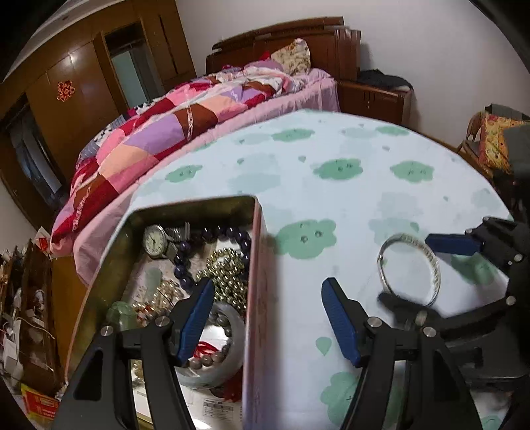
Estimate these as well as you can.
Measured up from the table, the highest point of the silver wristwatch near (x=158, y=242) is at 0.034 m.
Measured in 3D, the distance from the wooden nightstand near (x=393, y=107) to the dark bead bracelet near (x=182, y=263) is 1.540 m.
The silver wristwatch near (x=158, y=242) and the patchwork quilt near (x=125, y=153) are 0.707 m apart.
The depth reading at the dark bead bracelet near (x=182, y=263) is 0.180 m.
